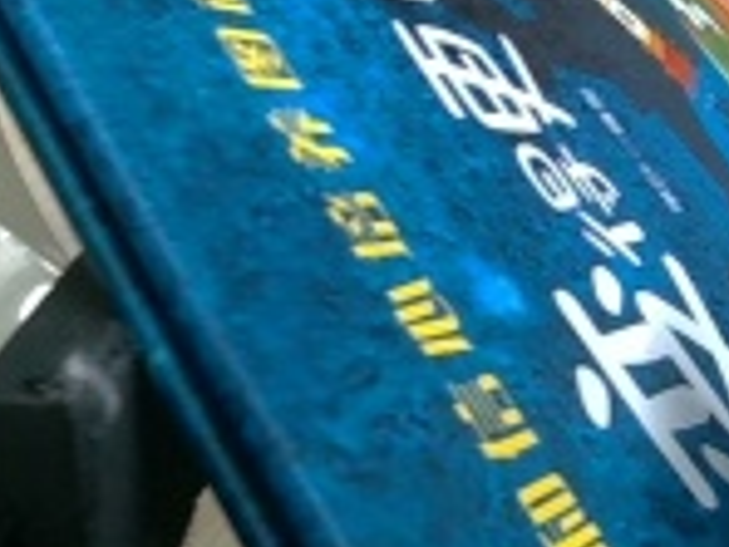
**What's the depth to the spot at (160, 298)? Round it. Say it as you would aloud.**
seven centimetres

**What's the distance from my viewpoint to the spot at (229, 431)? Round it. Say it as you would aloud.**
seven centimetres

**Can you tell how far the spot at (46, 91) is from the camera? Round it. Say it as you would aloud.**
eight centimetres

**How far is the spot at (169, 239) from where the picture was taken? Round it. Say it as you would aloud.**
eight centimetres

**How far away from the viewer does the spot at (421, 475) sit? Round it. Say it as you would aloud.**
eight centimetres

